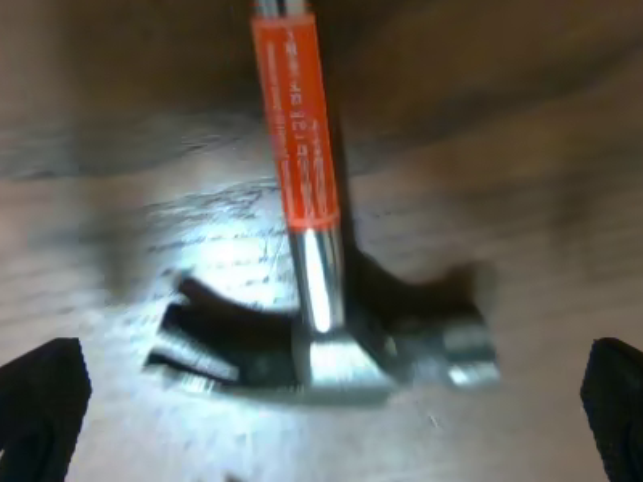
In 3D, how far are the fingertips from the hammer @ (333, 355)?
0.7cm.
